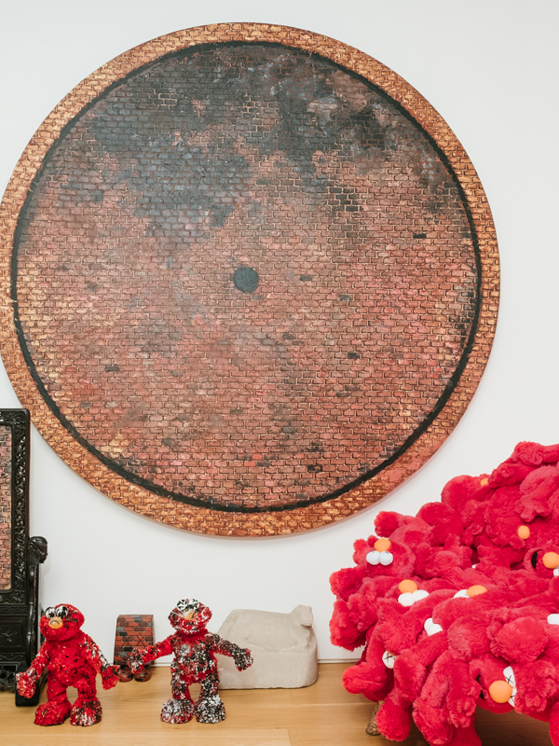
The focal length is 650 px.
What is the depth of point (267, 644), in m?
1.889
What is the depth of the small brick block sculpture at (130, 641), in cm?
196.1
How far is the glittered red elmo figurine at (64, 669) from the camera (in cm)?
170.1
